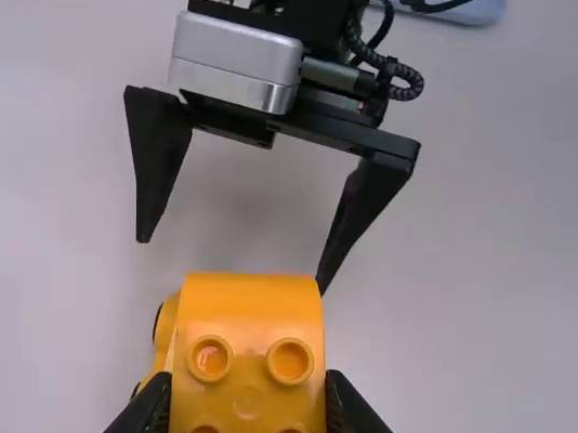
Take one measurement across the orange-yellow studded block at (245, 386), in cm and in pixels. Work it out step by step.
True size ≈ 3.1 cm
Edge pixels: (173, 386), (323, 386)
Size in pixels = 323 - 173 = 150 px
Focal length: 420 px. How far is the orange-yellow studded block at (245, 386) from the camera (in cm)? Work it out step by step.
Distance from the camera = focal length × true size / size in pixels = 420 × 3.1 / 150 = 8.7 cm
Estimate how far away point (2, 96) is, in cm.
35.8
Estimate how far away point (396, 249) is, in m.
0.301
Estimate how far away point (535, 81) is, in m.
0.389
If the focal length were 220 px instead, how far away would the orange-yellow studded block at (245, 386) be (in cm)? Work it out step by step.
Distance from the camera = focal length × true size / size in pixels = 220 × 3.1 / 150 = 4.5 cm
